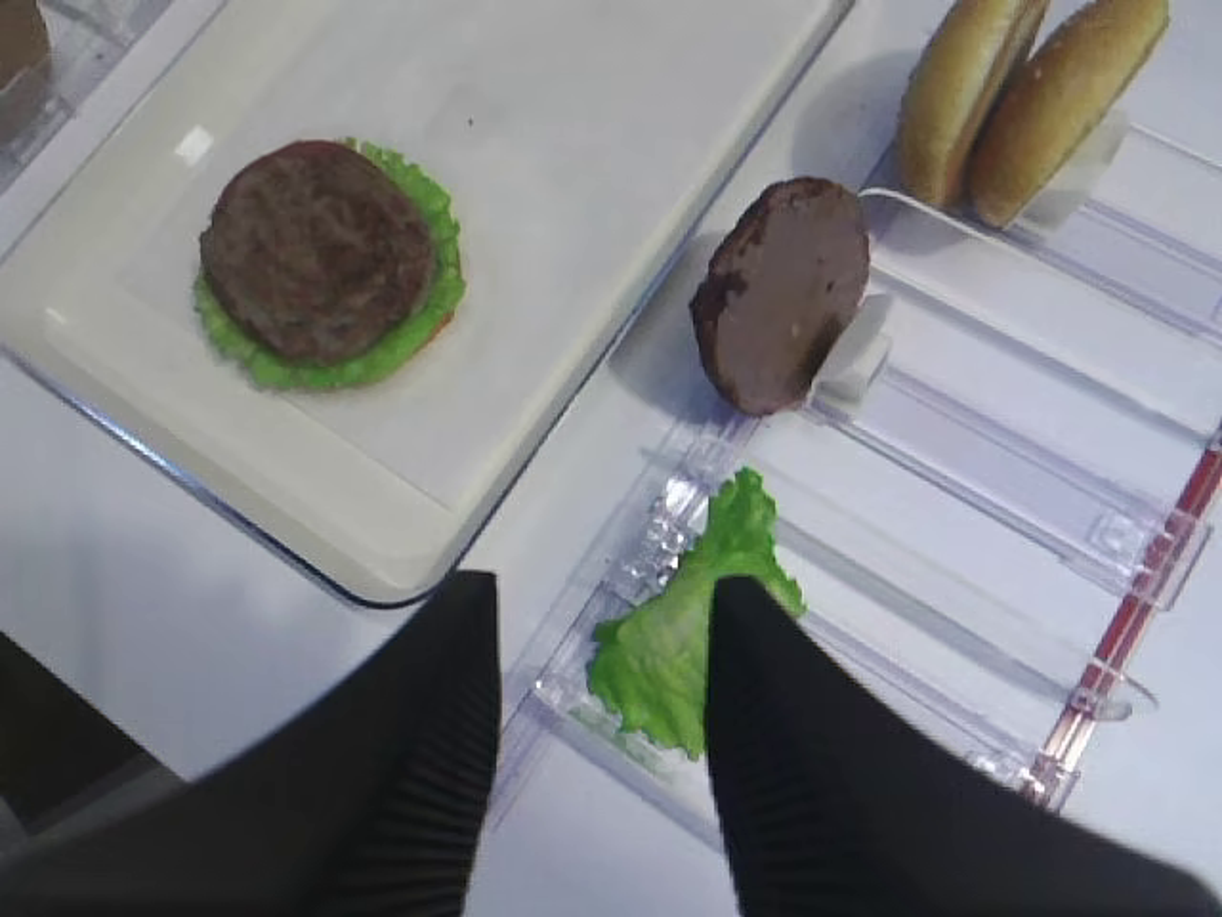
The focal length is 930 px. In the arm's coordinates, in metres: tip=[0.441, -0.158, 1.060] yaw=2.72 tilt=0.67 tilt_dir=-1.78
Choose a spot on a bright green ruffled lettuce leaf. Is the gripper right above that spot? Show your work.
Bright green ruffled lettuce leaf: pixel (682, 618)
Going straight down, the gripper lands at: (712, 670)
Offset right in the picture: about -0.007 m
Offset up in the picture: about 0.015 m
Picture right, in the arm's axes = (cos(yaw), sin(yaw)) = (cos(2.72), sin(2.72)) = (-0.912, 0.409)
Picture up, in the arm's axes = (-sin(yaw), cos(yaw)) = (-0.409, -0.912)
Move = offset right * picture right + offset up * picture up = -0.007 * (-0.912, 0.409) + 0.015 * (-0.409, -0.912) = (0.000, -0.017) m
Target = tip + move = (0.441, -0.158) + (0.000, -0.017) = (0.441, -0.175) m
Length of the move = sqrt(0.000^2 + (-0.017)^2) = 0.017 m
Lined up (within 0.02 m)? 0.017 < 0.02, so yes
